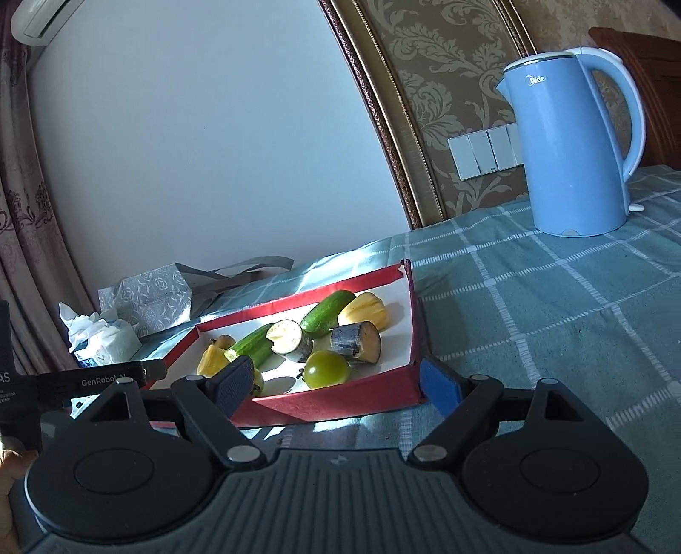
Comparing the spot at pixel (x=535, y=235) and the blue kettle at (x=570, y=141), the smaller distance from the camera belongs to the blue kettle at (x=570, y=141).
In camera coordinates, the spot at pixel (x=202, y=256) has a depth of 85.9 cm.
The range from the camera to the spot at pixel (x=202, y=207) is 80.3 cm.
